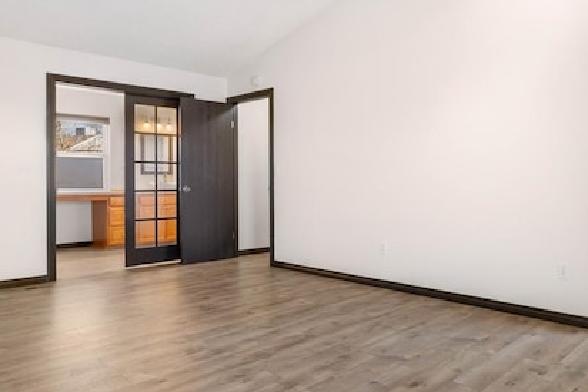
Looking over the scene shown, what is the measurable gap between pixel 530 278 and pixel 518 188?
709 mm

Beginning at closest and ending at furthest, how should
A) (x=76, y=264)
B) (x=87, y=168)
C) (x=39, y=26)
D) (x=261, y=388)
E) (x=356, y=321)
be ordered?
(x=261, y=388) → (x=356, y=321) → (x=39, y=26) → (x=76, y=264) → (x=87, y=168)

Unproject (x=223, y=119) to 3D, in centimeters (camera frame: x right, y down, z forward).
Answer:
(-96, -105, 614)

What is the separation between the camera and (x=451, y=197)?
4.02 m

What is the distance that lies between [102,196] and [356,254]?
4452 mm

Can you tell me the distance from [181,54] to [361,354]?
161 inches

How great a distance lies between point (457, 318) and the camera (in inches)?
139

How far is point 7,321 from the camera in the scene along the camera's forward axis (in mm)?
3437

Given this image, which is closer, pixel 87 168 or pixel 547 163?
pixel 547 163

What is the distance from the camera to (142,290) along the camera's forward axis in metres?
4.42

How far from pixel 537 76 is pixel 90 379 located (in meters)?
3.67

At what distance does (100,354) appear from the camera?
2.79m

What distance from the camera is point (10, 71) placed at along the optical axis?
4465 mm

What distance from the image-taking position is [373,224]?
4621 millimetres

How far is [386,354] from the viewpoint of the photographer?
2.82 meters

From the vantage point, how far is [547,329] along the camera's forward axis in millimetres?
3274

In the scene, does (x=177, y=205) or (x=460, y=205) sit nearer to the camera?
(x=460, y=205)

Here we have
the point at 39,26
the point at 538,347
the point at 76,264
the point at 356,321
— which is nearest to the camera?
the point at 538,347

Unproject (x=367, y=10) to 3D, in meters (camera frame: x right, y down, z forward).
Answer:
(0.75, -1.89, 4.59)

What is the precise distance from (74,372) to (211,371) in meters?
0.75

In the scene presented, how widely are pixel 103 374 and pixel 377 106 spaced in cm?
333

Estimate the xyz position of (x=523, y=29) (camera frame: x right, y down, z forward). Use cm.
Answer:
(180, -131, 356)

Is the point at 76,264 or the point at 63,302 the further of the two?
the point at 76,264
